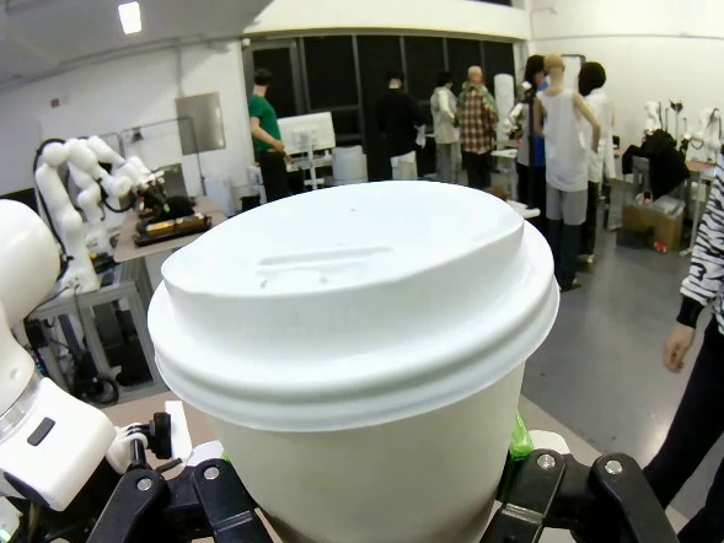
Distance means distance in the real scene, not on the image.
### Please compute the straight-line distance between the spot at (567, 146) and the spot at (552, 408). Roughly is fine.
173cm

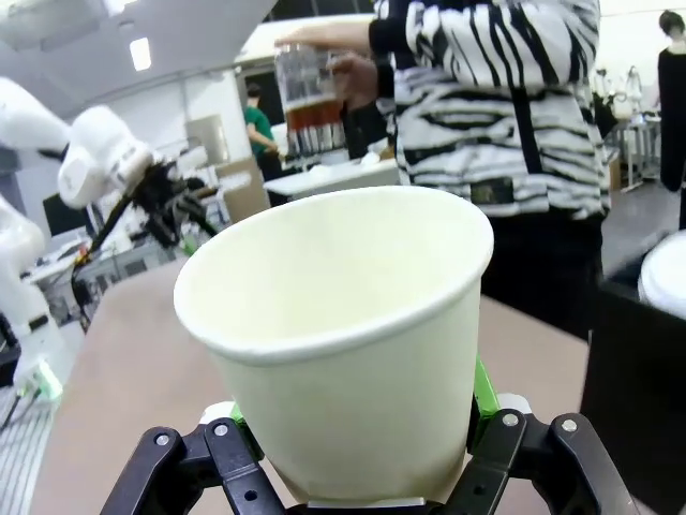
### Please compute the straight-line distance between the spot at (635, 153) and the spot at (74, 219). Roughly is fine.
593cm

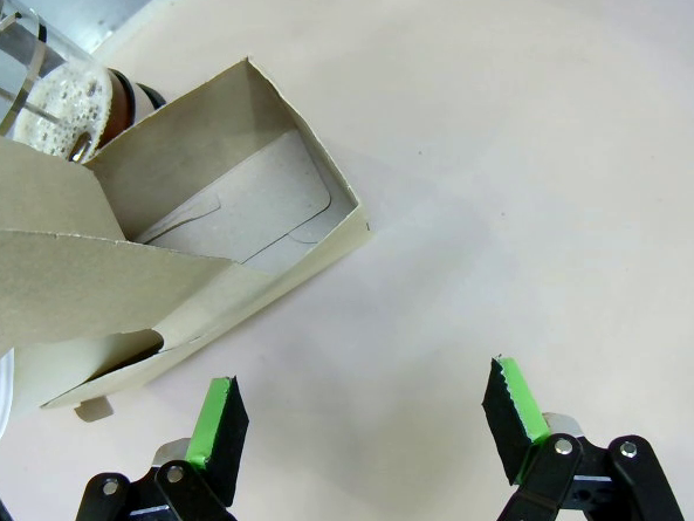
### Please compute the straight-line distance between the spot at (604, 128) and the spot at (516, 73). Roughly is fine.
7cm

